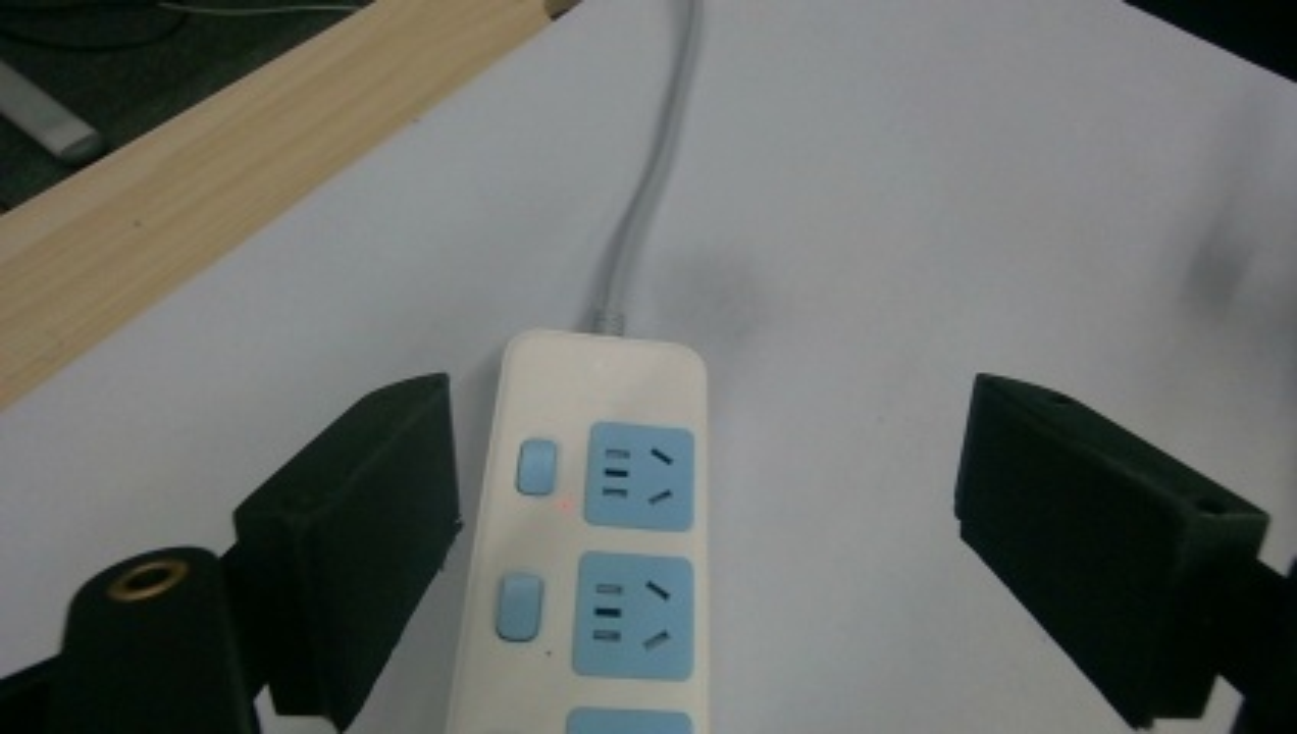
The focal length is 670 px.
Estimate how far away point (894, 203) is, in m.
0.32
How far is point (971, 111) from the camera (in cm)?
36.3
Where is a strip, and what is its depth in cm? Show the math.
Position in the image: (604, 552)
Edges: (478, 532), (708, 532)
Apparent size = 708 - 478 = 230 px
True size ≈ 6.9 cm
Depth = focal length × true size / apparent size = 670 × 6.9 / 230 = 20.1 cm
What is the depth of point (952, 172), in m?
0.34
